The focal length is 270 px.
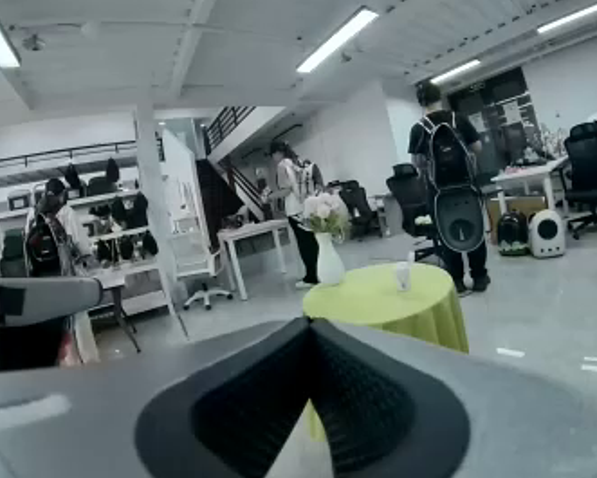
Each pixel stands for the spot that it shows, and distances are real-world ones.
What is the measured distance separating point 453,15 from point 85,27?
4041mm

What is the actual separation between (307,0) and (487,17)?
105.07 inches

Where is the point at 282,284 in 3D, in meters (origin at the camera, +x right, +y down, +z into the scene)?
(-0.199, 0.555, 3.387)

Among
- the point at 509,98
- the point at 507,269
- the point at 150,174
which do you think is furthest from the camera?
the point at 509,98

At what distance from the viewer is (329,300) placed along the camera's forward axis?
0.905 m

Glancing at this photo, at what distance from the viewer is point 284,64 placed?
333.6 centimetres

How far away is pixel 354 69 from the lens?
12.500ft

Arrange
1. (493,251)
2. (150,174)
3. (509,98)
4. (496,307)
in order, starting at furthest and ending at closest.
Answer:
(509,98)
(150,174)
(493,251)
(496,307)

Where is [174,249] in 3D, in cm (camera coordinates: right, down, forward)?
(-140.1, 14.8, 298.4)

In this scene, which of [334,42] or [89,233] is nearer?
[334,42]

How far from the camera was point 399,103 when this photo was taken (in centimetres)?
432.0

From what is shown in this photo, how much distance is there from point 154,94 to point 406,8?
3424 mm

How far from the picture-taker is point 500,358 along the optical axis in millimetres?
1218

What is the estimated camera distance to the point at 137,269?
101.03 inches

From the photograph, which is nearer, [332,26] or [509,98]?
[332,26]

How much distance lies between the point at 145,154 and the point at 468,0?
456.4cm

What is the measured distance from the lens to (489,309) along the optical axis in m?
1.649

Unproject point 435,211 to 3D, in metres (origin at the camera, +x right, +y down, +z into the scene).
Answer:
(1.013, -0.178, 1.888)

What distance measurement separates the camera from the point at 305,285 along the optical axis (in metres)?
3.084

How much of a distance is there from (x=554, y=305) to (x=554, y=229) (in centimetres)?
88.6

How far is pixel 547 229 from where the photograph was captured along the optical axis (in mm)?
1884

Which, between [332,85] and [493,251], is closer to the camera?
[493,251]

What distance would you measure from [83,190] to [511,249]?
175.40 inches
